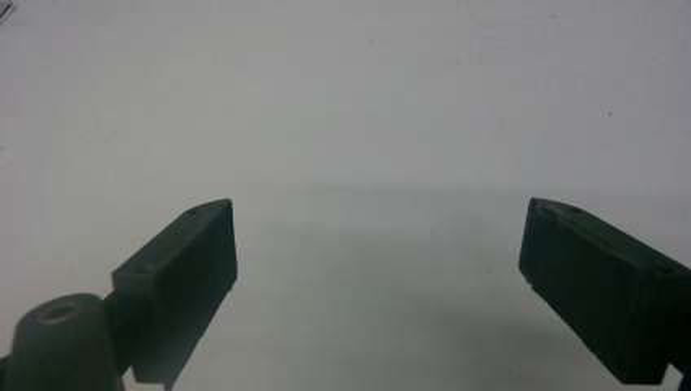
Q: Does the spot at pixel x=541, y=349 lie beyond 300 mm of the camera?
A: Nope
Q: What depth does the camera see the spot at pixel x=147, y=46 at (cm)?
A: Roughly 26.1 cm
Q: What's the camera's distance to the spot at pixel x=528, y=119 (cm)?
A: Roughly 16.6 cm
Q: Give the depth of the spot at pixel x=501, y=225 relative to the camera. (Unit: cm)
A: Roughly 14.3 cm
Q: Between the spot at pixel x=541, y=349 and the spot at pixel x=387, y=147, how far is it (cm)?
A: Roughly 10.4 cm
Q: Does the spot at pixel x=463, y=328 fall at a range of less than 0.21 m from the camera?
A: Yep
